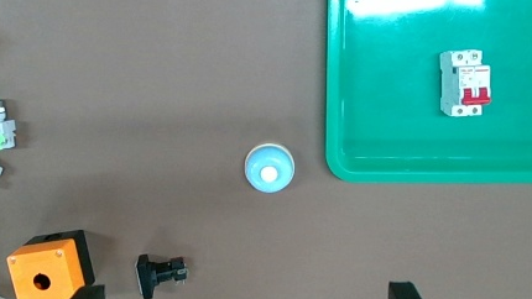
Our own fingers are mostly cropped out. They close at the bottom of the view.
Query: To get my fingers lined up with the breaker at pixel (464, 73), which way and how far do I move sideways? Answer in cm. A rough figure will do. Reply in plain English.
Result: Looks like 22 centimetres right.
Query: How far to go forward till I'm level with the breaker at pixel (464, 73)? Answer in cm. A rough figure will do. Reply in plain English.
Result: Close to 38 centimetres.
